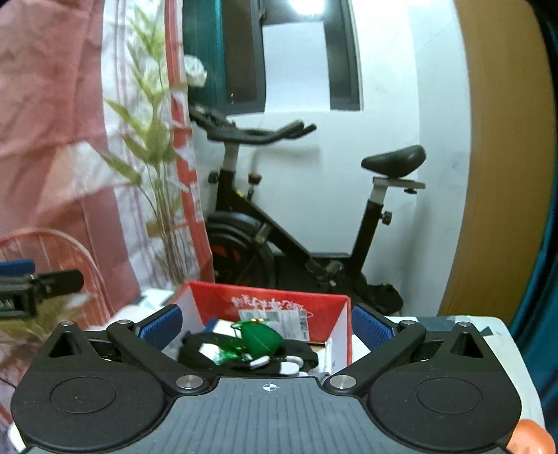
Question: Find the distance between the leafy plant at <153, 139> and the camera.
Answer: 64.9 cm

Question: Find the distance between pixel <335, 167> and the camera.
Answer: 111.0 cm

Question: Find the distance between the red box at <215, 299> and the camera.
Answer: 47.8 cm

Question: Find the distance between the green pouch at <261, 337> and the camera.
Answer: 37.0 cm

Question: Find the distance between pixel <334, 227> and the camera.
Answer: 121.4 cm

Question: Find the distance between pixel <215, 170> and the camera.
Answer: 109.9 cm

